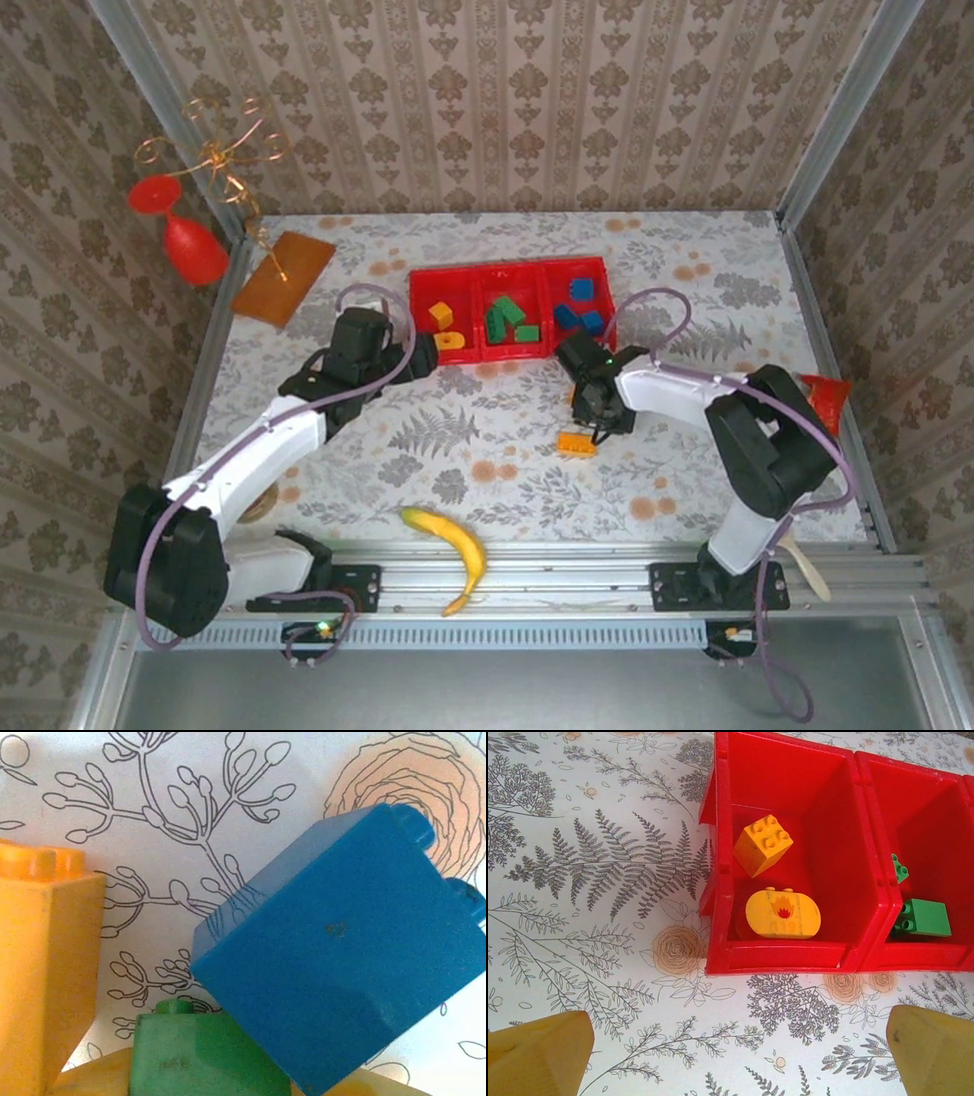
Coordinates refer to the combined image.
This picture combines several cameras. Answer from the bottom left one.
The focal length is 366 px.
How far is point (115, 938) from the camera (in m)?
0.088
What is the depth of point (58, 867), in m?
0.073
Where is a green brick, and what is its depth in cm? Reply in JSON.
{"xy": [211, 1078], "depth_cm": 7.0}
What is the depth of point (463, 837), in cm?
8.3
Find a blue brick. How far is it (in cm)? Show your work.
Location: (350, 946)
Edge pixels: (237, 1022), (435, 869)
Apparent size = √((435 - 237)² + (1022 - 869)²) = 250 px
Real size ≈ 3.8 cm
Distance from the camera = focal length · real size / apparent size = 366 · 3.8 / 250 = 5.6 cm
